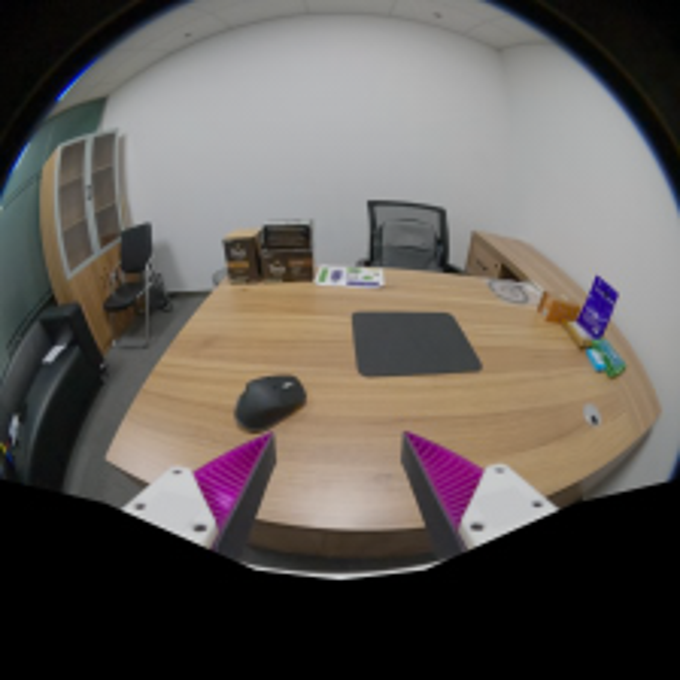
Q1. teleop here, will the black mouse fit between the pads at 14 centimeters open? Return a boolean.
A1. true

Q2. What's the depth of the black mouse in this frame?
A2. 37.1 centimeters

Q3. What is the distance between the camera and the wooden table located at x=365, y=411?
A3. 40.6 centimeters

